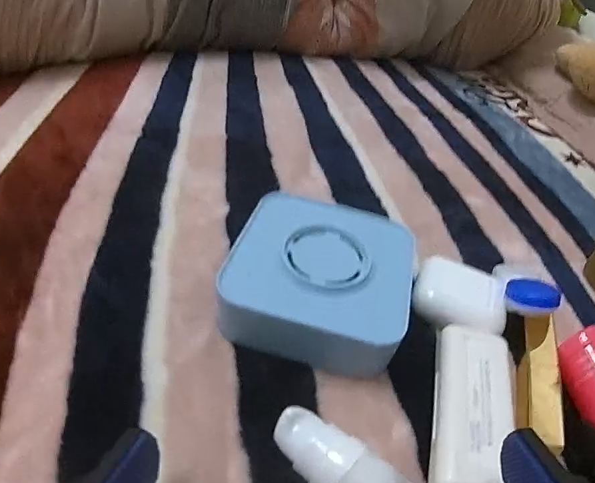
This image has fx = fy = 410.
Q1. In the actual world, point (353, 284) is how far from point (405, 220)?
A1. 10.3 centimeters.

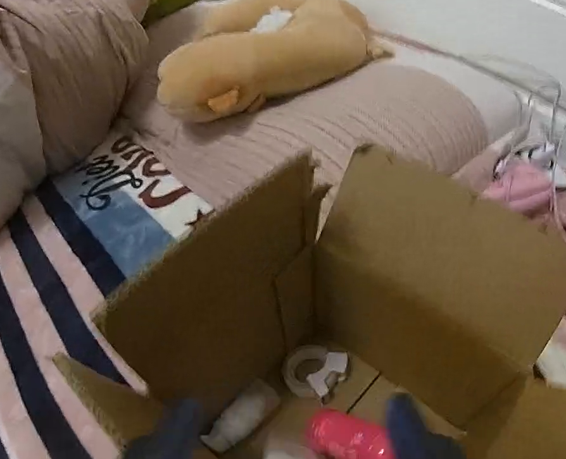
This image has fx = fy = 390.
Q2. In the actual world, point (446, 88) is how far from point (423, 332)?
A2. 32.6 centimeters.

